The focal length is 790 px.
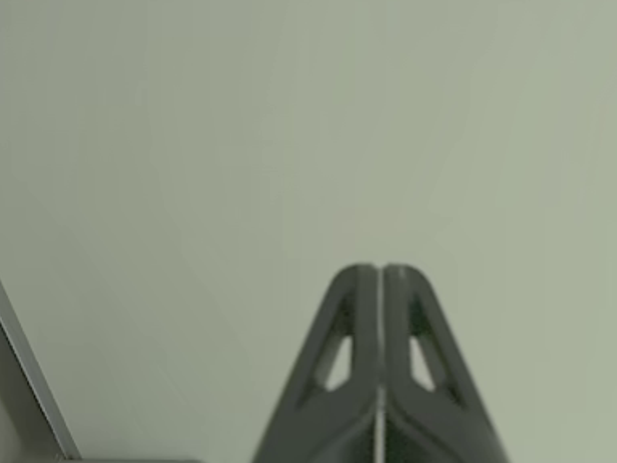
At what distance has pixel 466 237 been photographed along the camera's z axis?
2.180 ft

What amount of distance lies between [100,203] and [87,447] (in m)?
0.336

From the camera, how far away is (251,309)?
741 millimetres

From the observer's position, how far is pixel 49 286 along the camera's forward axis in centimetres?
75.6

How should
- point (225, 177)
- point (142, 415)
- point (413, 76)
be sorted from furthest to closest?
1. point (142, 415)
2. point (225, 177)
3. point (413, 76)

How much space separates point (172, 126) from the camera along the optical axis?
0.641 meters

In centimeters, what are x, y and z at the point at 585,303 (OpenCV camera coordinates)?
(25.0, 6.4, 68.8)

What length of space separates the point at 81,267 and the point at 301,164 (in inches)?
9.49

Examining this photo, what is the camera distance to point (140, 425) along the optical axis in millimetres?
853

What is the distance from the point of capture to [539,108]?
23.15 inches

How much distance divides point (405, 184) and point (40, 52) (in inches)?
12.00

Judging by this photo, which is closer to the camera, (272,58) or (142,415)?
(272,58)

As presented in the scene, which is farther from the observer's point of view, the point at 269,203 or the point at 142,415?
the point at 142,415

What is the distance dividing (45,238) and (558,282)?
462mm

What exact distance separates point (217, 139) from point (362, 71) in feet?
0.434

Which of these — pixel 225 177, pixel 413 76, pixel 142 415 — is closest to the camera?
pixel 413 76

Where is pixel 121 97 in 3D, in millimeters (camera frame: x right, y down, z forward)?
(-147, -106, 632)

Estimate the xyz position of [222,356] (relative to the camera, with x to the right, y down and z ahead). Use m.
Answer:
(-0.084, 0.124, 0.780)

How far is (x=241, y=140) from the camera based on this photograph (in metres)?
0.640

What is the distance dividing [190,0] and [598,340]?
1.524 feet

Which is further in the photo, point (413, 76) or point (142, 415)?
point (142, 415)

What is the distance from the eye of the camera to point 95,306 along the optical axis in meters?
0.763

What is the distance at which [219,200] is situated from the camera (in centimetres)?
67.6
